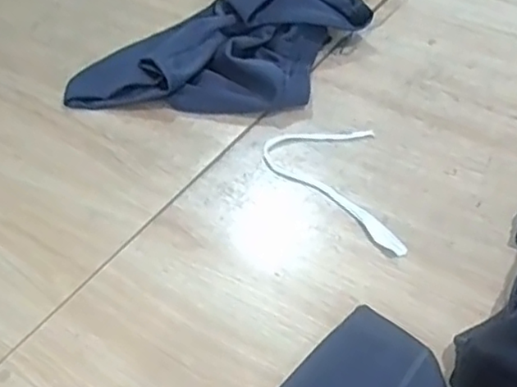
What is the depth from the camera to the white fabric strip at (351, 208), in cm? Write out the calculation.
Opposite edges: (262, 149), (407, 251)
Physical span across the view ~ 20.4 cm
Apparent span = sqrt((407 - 262)**2 + (251 - 149)**2) = 177 px
Focal length ~ 640 px
Depth = focal length * physical span / apparent span = 640 * 20.4 / 177 = 73.8 cm
